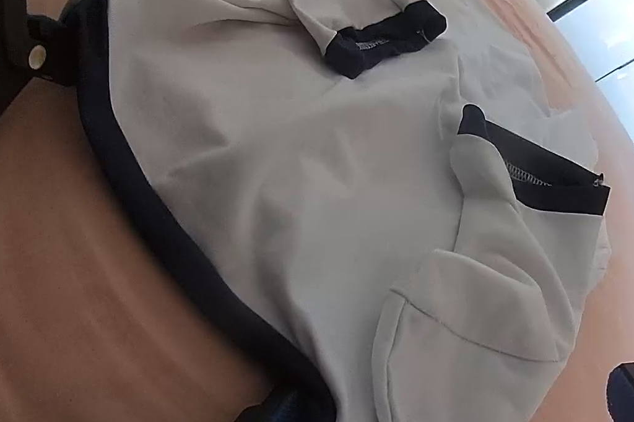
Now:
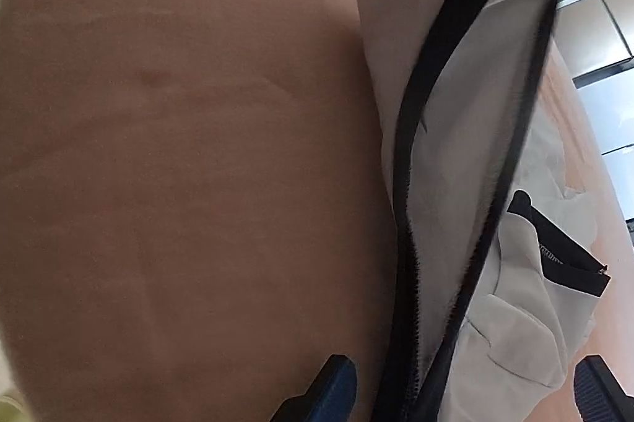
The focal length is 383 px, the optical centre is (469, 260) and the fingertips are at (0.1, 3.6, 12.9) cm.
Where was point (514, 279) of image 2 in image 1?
[483, 218]
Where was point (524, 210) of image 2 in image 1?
[477, 126]
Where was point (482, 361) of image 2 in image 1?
[453, 347]
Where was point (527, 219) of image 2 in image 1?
[483, 138]
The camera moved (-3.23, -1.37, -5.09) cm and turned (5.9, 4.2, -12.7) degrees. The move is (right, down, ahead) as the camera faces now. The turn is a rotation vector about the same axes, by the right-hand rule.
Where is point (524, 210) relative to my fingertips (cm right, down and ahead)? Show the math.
Same point in image 1: (477, 126)
Lens distortion: small
Without the rotation = (477, 126) rotated by (-5.9, -4.2, 12.7) degrees = (473, 171)
Disparity in x = 473 − 524 = -51 px
Pixels from centre = 473 − 469 = 4 px
Depth = (focal length × move right − pixels from centre × move ahead) / disparity = (383 × (-3.23) − 4 × (-5.09)) / (-51) = (-1237.09 − (-20.36)) / (-51) = -1216.73 / (-51) = 23.9 cm
Right of the camera = (x − centre x) × depth / focal length = (524 − 469) × 23.9 / 383 = 3.4 cm
Down from the camera = (y − centre y) × depth / focal length = (210 − 260) × 23.9 / 383 = -3.1 cm
From the fingertips = (right, down, depth) − fingertips = (3.4, -3.1, 23.9) − (0.1, 3.6, 12.9) = (3.3, -6.7, 11.0) cm
Is that point where the fingertips would close? no
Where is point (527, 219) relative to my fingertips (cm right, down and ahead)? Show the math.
Same point in image 1: (483, 138)
Lens distortion: small
Without the rotation = (483, 138) rotated by (-5.9, -4.2, 12.7) degrees = (477, 183)
Disparity in x = 477 − 527 = -50 px
Pixels from centre = 477 − 469 = 8 px
Depth = (focal length × move right − pixels from centre × move ahead) / disparity = (383 × (-3.23) − 8 × (-5.09)) / (-50) = (-1237.09 − (-40.72)) / (-50) = -1196.37 / (-50) = 23.9 cm
Right of the camera = (x − centre x) × depth / focal length = (527 − 469) × 23.9 / 383 = 3.6 cm
Down from the camera = (y − centre y) × depth / focal length = (219 − 260) × 23.9 / 383 = -2.6 cm
From the fingertips = (right, down, depth) − fingertips = (3.6, -2.6, 23.9) − (0.1, 3.6, 12.9) = (3.5, -6.2, 11.0) cm
Is that point where the fingertips would close? no
